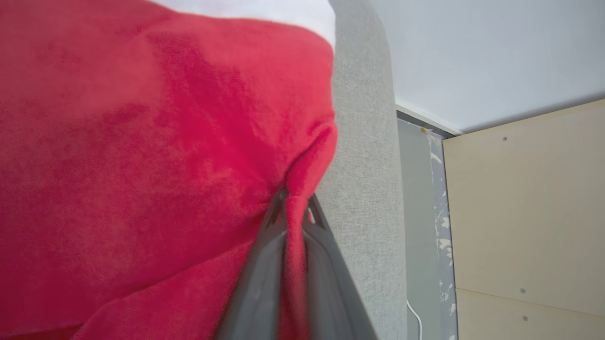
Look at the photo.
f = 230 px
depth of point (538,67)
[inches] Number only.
18.1
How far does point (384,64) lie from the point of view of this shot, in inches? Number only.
9.8
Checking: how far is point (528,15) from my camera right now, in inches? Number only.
13.9
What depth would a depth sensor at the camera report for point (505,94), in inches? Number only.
21.6
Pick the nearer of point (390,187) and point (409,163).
point (390,187)
